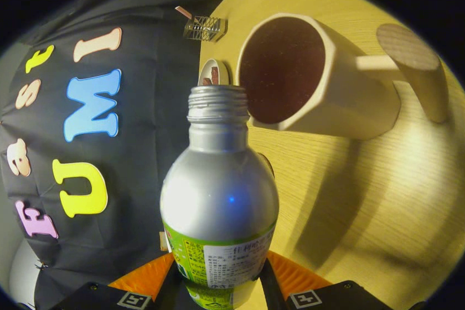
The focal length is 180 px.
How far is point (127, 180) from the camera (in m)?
0.72
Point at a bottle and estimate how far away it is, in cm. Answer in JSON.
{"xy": [219, 203], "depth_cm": 7.4}
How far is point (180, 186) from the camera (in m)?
0.08
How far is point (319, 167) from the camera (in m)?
0.20
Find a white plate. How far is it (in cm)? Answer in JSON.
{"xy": [212, 63], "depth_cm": 39.5}
